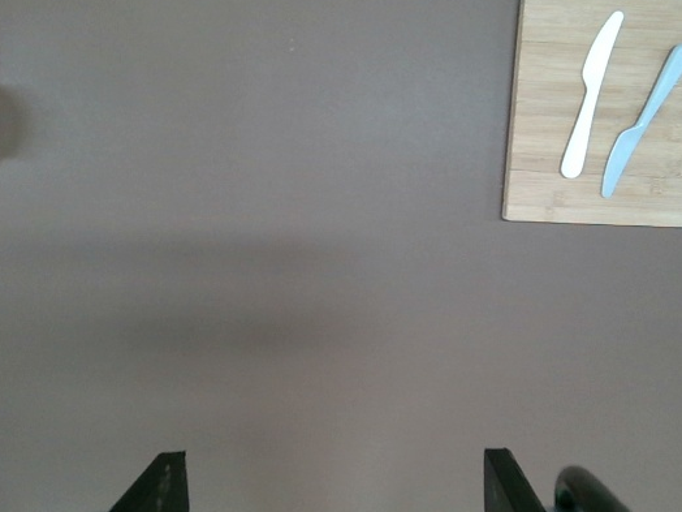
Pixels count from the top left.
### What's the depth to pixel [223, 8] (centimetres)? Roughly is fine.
54 cm

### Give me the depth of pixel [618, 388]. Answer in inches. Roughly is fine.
23 in

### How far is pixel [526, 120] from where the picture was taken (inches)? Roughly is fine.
21 in

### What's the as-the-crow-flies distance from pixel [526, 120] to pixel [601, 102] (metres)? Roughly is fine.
0.08 m

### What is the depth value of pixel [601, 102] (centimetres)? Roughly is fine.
53 cm

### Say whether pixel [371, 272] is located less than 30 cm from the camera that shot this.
no

